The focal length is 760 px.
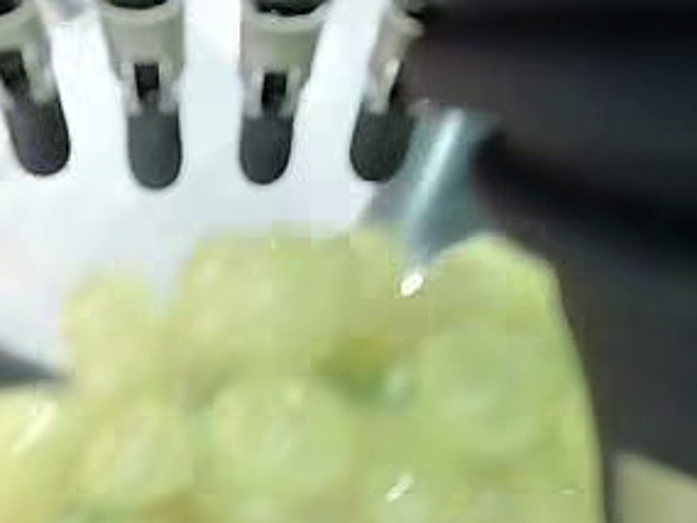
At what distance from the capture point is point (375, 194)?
238 mm

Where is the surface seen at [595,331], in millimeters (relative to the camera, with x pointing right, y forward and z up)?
(20, 68, -6)

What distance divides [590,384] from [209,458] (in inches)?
2.59

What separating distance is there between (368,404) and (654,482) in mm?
64

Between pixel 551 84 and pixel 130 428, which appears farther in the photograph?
pixel 130 428

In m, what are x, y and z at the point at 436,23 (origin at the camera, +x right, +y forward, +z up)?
(0.007, 0.067, 0.019)

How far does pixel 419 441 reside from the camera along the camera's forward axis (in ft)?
0.434

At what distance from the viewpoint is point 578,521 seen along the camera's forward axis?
0.131 m

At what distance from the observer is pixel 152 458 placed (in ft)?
0.381

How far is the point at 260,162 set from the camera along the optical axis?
0.534ft

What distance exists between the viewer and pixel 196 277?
13.9cm

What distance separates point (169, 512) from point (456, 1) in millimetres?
90

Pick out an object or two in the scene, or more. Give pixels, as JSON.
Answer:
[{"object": "grapes", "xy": [218, 492]}]

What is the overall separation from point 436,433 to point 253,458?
0.033m

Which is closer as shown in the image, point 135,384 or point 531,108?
point 531,108

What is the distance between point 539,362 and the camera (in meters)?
0.137

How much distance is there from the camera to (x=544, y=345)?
0.455ft
